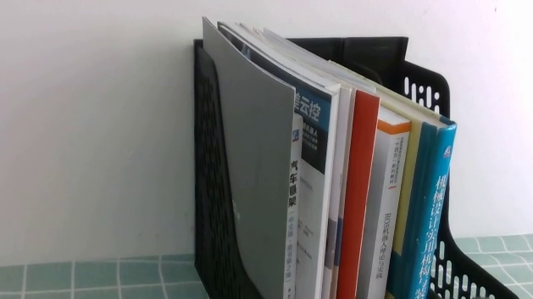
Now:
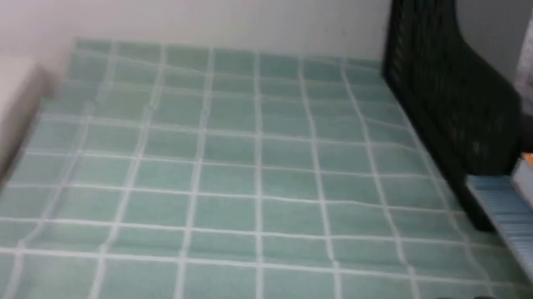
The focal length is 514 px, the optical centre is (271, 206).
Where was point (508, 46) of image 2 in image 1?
[271, 290]
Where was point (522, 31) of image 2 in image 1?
[278, 283]
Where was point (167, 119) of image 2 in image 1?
out of view
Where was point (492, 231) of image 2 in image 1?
out of view
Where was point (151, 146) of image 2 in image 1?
out of view
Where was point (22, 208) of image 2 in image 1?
out of view
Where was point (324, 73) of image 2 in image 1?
[141, 274]
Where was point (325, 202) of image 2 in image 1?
out of view
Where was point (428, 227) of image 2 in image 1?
out of view
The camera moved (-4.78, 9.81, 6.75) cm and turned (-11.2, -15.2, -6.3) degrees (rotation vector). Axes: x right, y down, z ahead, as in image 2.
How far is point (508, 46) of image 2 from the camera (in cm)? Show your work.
Match in image 1: (271, 290)
Lens distortion: small
With the camera's turn undone = (271, 290) rotated by (11.2, 15.2, 6.3) degrees = (406, 197)
Shift in y = 197 − 46 = 151 px
Pixels from centre = 197 − 206 = -9 px
Depth = (focal length × move down − pixels from centre × move ahead) ÷ shift = (514 × 9.81 − (-9) × 6.75) ÷ 151 = (5042.34 − (-60.75)) ÷ 151 = 5103.09 ÷ 151 = 33.8 cm
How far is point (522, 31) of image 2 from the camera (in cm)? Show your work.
Match in image 1: (278, 283)
Lens distortion: small
With the camera's turn undone = (278, 283) rotated by (11.2, 15.2, 6.3) degrees = (414, 191)
Shift in y = 191 − 31 = 160 px
Pixels from centre = 191 − 206 = -15 px
Depth = (focal length × move down − pixels from centre × move ahead) ÷ shift = (514 × 9.81 − (-15) × 6.75) ÷ 160 = (5042.34 − (-101.25)) ÷ 160 = 5143.59 ÷ 160 = 32.1 cm
